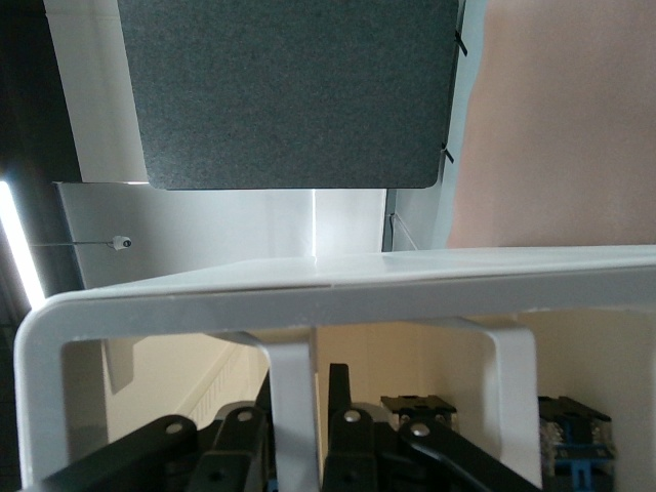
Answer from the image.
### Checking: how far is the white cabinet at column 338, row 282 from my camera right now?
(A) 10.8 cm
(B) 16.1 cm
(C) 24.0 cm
(A) 10.8 cm

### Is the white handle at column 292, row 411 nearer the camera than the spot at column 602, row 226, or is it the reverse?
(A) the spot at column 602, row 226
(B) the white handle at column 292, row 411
(B) the white handle at column 292, row 411

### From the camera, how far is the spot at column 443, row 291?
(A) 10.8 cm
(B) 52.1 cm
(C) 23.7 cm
(A) 10.8 cm

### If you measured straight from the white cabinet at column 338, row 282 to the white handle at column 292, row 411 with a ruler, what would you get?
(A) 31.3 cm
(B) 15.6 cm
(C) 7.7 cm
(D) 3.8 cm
(D) 3.8 cm

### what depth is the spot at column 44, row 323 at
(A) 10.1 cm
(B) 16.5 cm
(A) 10.1 cm

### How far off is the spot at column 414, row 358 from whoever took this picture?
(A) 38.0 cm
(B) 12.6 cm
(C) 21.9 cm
(C) 21.9 cm

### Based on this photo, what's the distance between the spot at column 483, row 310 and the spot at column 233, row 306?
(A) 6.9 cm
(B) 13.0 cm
(A) 6.9 cm

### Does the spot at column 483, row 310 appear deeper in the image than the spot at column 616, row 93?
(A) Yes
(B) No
(B) No

